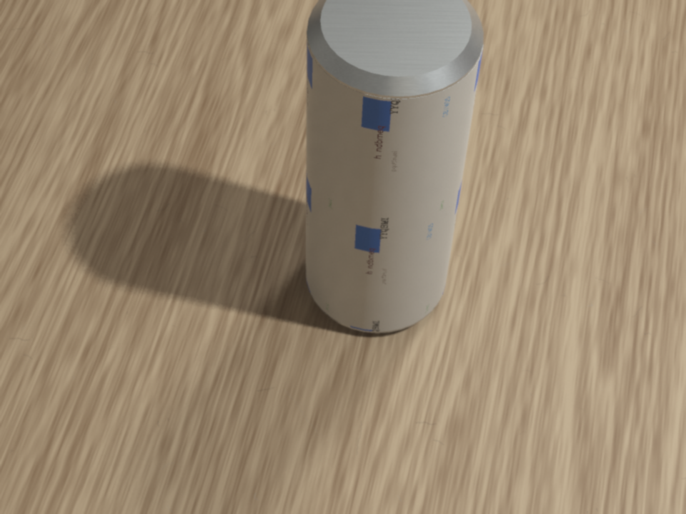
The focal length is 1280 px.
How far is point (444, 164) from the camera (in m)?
0.402
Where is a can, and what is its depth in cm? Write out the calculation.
Location: (386, 153)
Endpoints: (305, 165), (463, 166)
Apparent size = √((463 - 305)² + (166 - 165)²) = 158 px
Real size ≈ 5.2 cm
Distance from the camera = focal length · real size / apparent size = 1280 · 5.2 / 158 = 42.1 cm
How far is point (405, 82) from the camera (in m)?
0.368
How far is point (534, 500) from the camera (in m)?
0.437
